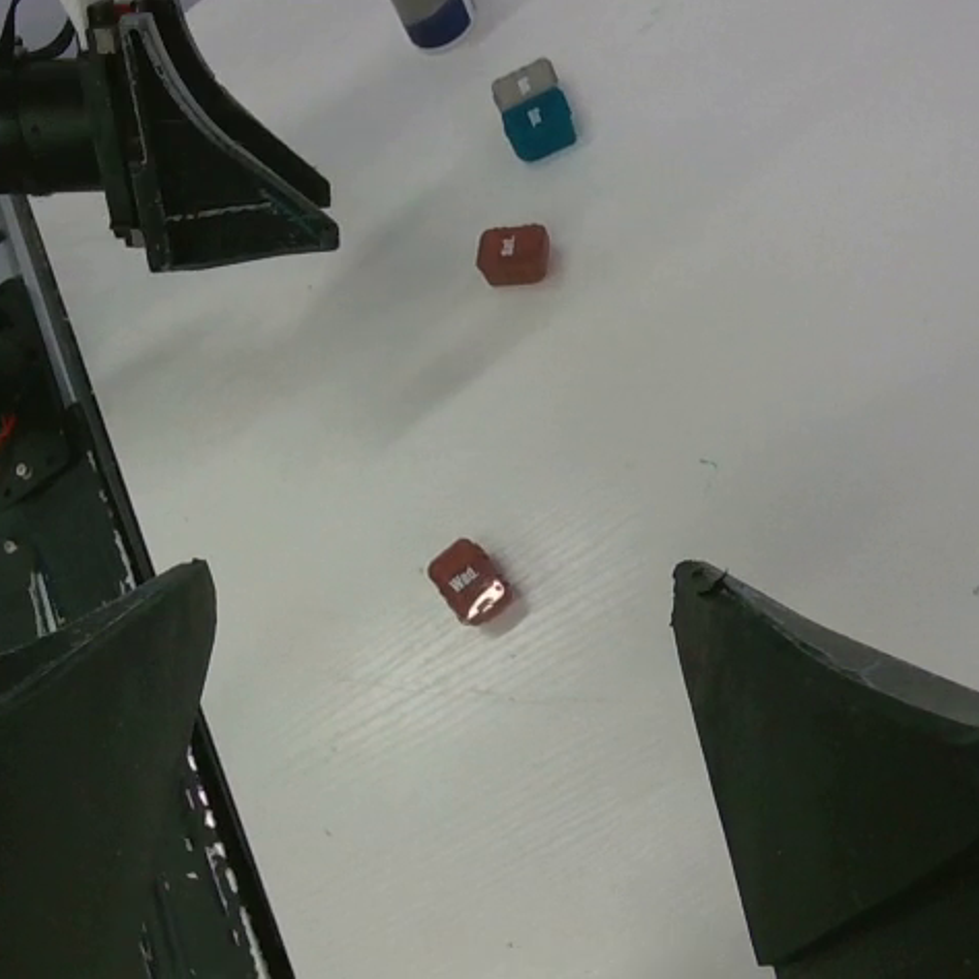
Operator: Let's figure out how wide the red box @ (515, 255) is. [cm]
Robot: 4.1 centimeters
Operator: What depth does the camera see the red box @ (515, 255) at (cm)?
Robot: 45.4 centimeters
Operator: Depth of the vial @ (445, 27) from the viewer (cm)?
Robot: 54.7 centimeters
